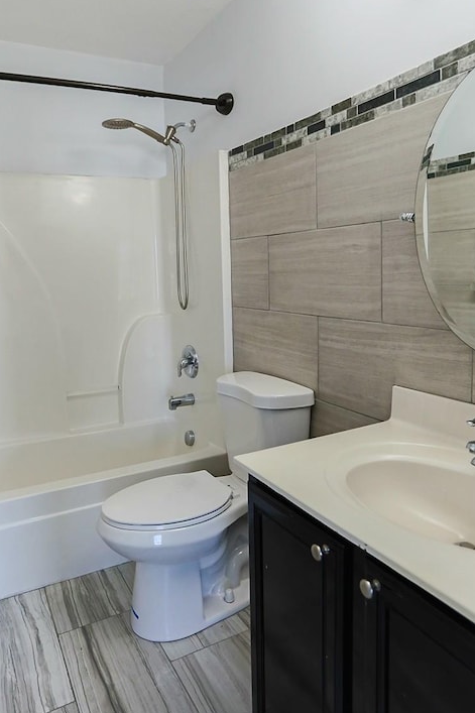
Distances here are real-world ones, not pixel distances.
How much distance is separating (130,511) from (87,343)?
1358 millimetres

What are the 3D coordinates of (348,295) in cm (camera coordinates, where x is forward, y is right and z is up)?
(163, 36, 21)

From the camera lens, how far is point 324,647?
102 centimetres

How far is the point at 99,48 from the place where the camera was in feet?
8.11

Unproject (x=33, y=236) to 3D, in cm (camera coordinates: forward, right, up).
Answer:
(255, -111, 66)

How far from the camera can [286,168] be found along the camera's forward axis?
184 centimetres

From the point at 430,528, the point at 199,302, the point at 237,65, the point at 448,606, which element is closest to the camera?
the point at 448,606

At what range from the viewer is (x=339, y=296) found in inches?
65.8

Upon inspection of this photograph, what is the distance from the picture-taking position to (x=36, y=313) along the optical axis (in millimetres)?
2616

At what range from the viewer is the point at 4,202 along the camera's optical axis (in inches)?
96.3

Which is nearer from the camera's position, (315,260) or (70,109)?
(315,260)

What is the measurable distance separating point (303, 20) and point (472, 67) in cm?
79

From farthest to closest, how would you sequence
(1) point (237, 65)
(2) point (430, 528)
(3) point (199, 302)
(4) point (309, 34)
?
(3) point (199, 302) → (1) point (237, 65) → (4) point (309, 34) → (2) point (430, 528)

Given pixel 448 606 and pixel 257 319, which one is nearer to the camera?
pixel 448 606

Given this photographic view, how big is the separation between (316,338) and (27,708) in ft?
4.81

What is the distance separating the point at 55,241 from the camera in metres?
2.62

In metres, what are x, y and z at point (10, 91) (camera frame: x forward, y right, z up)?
(2.38, -1.19, 1.39)

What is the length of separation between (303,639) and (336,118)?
1483 millimetres

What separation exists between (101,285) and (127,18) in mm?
1371

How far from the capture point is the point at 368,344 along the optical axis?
5.23 ft

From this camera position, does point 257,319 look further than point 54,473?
No

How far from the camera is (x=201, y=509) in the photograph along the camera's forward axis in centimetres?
170

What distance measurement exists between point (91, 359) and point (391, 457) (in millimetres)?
1985
